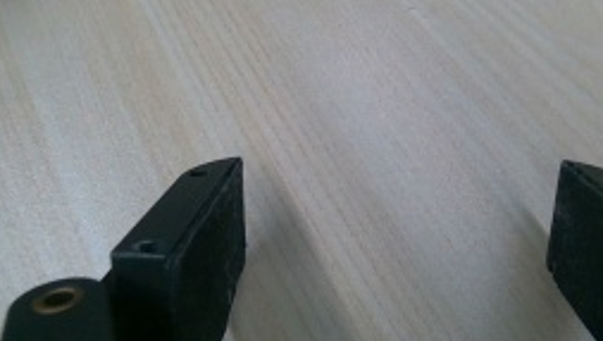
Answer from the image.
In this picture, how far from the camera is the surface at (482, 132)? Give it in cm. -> The camera is 11.6 centimetres from the surface at (482, 132).
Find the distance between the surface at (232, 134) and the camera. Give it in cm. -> Around 12.1 centimetres.
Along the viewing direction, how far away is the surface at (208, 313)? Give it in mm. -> About 75 millimetres.
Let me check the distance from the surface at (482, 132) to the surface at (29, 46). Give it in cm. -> It's about 11.4 centimetres.
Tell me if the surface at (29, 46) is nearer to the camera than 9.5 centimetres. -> No.
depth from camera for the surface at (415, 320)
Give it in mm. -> Around 102 millimetres.
